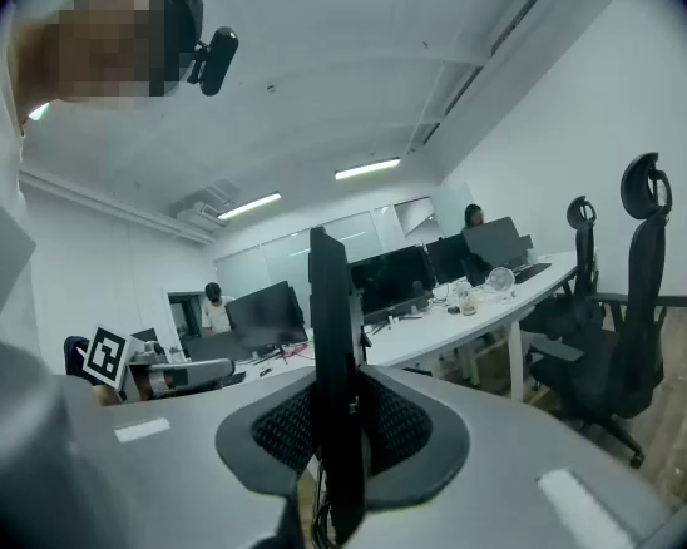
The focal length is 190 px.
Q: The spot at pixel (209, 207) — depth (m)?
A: I'd estimate 3.05 m.
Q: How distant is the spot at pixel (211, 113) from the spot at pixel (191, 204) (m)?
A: Roughly 2.11 m in a straight line.
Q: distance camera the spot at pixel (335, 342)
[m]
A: Close to 0.08 m.
